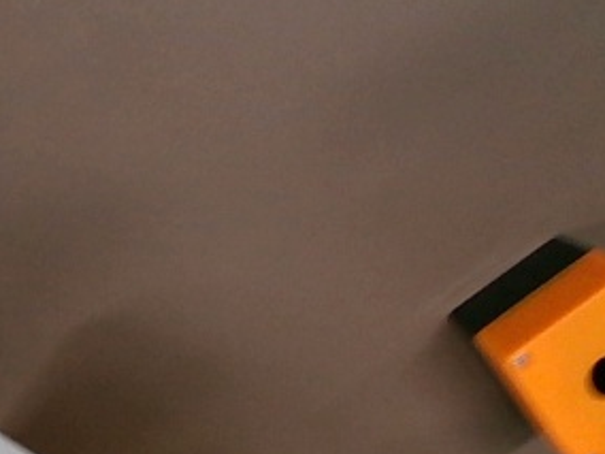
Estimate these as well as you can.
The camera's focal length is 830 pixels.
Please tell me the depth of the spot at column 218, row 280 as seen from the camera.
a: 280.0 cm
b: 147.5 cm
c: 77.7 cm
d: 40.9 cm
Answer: d
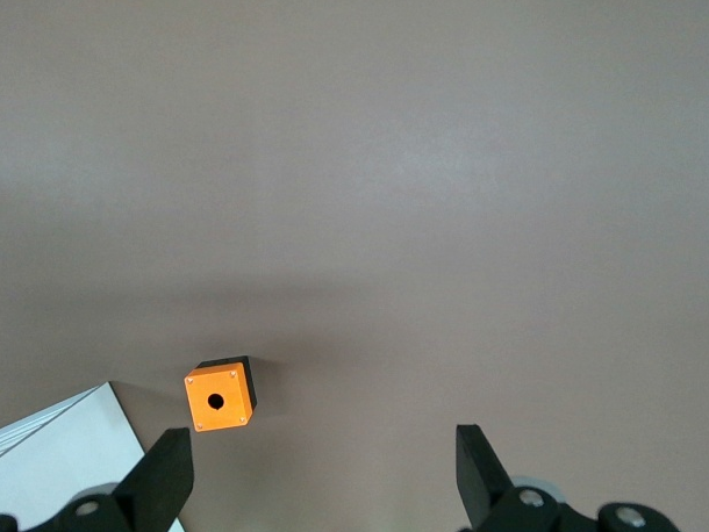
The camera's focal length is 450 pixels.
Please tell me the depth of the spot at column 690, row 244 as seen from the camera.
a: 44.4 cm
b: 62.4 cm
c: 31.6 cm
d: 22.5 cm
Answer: b
